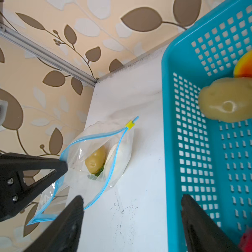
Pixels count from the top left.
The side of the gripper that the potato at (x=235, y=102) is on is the right.
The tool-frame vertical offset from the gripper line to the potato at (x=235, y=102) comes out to 21 millimetres up.
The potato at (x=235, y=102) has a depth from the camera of 201 millimetres.
